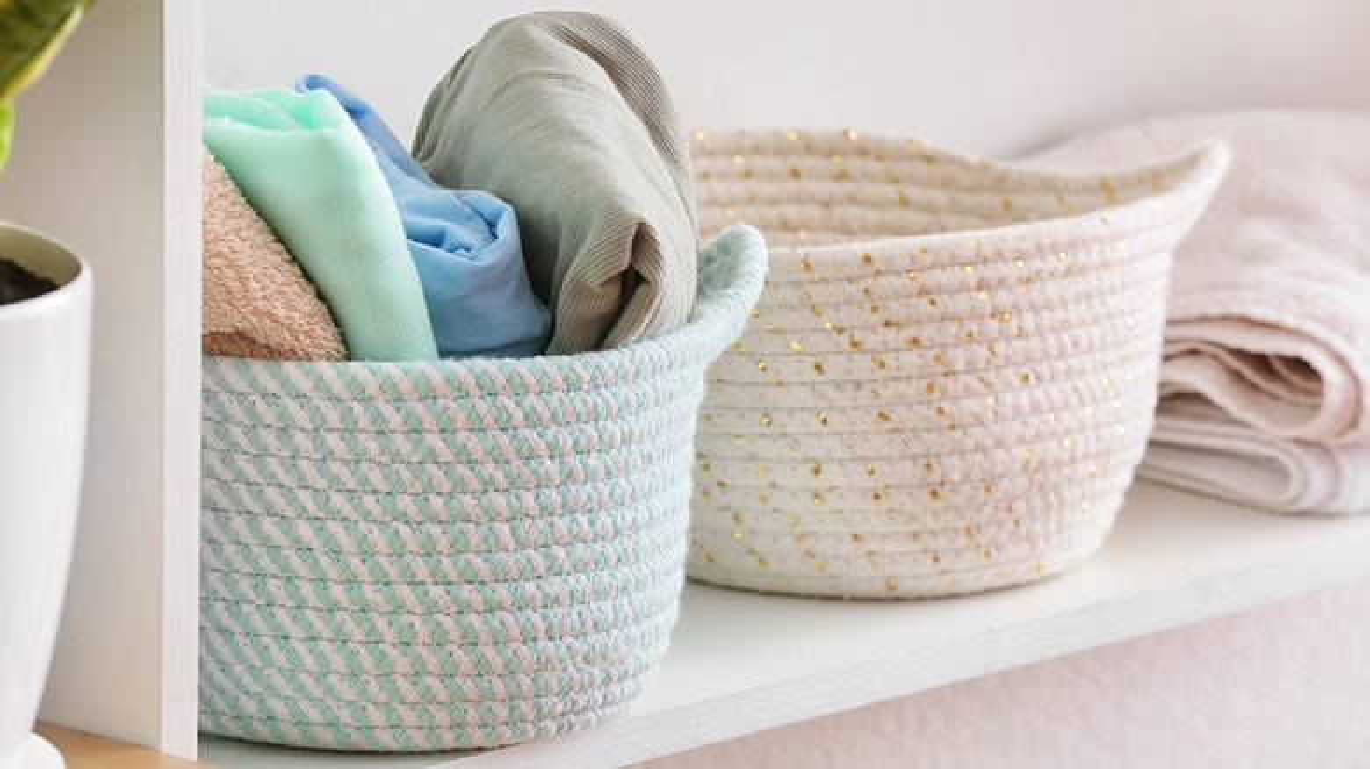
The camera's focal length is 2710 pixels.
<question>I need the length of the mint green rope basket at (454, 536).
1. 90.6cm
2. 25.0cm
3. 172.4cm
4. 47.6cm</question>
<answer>2.</answer>
